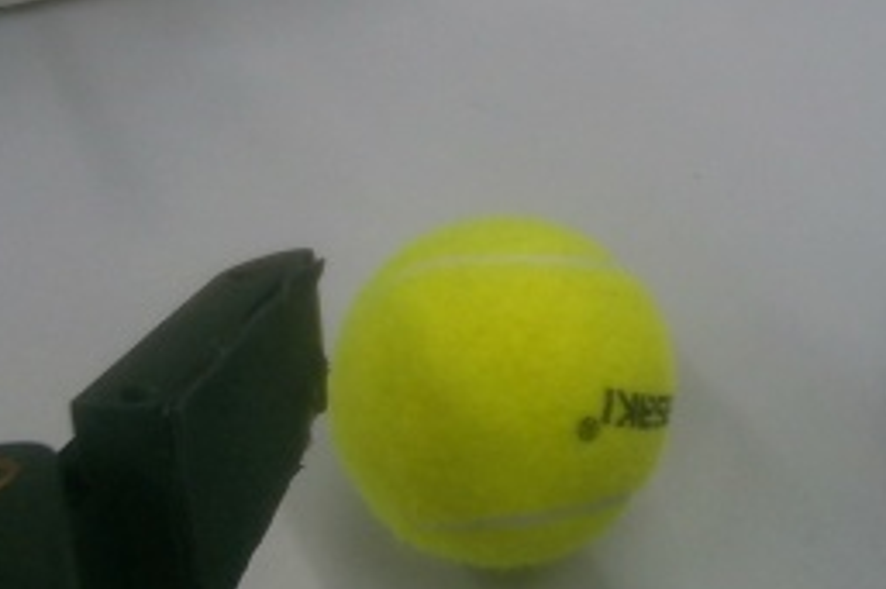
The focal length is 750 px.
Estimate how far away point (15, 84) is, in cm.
24.9
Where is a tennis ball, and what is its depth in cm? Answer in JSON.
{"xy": [501, 387], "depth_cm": 11.7}
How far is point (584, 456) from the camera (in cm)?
12.0
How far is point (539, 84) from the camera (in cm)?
27.4
